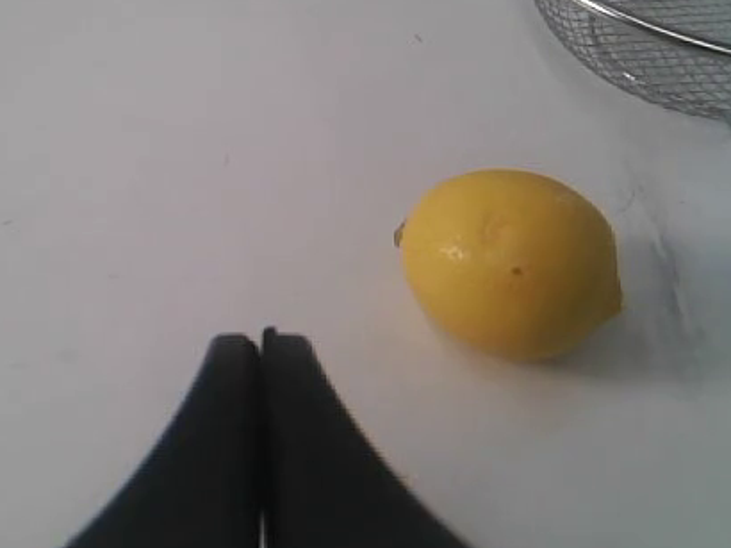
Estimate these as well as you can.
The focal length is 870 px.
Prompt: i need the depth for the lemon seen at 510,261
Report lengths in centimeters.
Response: Approximately 23.6 centimeters.

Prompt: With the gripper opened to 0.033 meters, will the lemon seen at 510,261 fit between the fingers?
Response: no

